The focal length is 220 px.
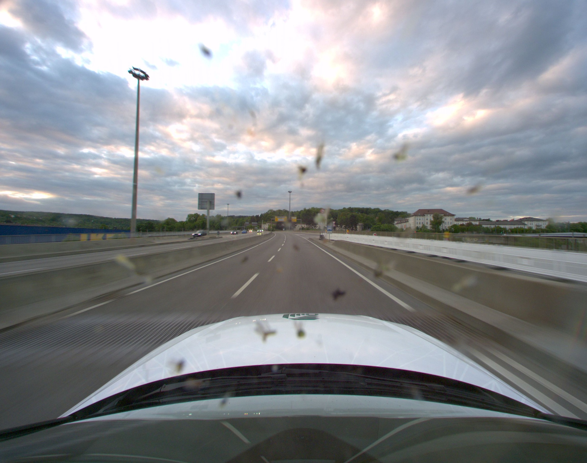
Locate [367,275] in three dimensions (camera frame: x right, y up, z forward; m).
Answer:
(2.36, -1.53, 7.44)

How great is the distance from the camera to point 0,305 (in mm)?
4073

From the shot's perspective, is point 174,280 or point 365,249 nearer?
point 174,280

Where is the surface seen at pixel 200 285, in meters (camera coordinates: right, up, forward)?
(-2.86, -1.60, 6.44)

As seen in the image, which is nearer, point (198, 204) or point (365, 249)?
point (365, 249)

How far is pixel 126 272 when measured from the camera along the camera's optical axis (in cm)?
712

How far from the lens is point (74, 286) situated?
5464mm

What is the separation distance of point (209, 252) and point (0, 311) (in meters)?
9.79

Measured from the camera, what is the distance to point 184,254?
35.7 ft

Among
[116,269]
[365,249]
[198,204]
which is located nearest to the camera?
[116,269]

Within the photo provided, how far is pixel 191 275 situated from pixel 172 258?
2.54 m

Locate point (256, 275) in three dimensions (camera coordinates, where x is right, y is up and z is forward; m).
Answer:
(-1.49, -1.59, 7.92)

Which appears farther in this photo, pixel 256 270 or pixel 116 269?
pixel 256 270

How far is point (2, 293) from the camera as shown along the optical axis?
13.7 ft

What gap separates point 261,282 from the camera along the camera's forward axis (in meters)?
6.70

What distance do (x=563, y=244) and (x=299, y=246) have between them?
18.4 metres

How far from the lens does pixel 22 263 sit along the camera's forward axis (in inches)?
414

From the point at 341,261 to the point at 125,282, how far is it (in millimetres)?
8640

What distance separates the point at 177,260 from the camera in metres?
10.1

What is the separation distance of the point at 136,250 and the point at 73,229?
62.2 metres

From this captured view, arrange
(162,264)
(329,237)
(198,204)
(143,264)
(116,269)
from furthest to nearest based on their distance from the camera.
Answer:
(198,204) → (329,237) → (162,264) → (143,264) → (116,269)

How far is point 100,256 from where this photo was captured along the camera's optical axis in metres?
12.8

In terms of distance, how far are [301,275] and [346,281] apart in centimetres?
166
